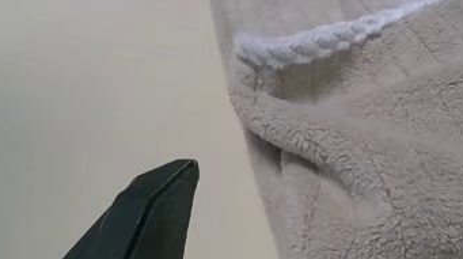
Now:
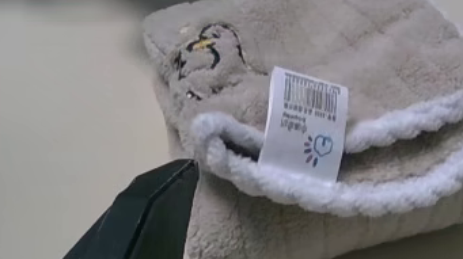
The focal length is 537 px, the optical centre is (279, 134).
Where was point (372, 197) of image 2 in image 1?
moved
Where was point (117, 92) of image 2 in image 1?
[155, 47]
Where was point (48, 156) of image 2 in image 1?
[97, 101]
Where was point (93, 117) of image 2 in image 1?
[135, 68]
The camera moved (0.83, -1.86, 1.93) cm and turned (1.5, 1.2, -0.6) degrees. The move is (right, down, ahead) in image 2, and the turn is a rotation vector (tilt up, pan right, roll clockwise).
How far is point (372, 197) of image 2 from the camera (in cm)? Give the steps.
Same point in image 1: it moved, so can't triangulate
Depth by eye ≈ 15.6 cm
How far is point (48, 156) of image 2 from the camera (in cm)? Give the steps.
Same point in image 1: (97, 101)
Lens distortion: small
Corrected for the turn = (97, 101) rotated by (-1.5, -1.2, 0.6) degrees = (85, 113)
Shift in y = 113 - 156 = -43 px
Pixels from centre = 113 - 134 = -21 px
Depth = (focal length * move down - pixels from centre * move ahead) / shift = (537 * (-1.86) - (-21) * 1.93) / (-43) = (-998.82 - (-40.53)) / (-43) = -958.29 / (-43) = 22.3 cm
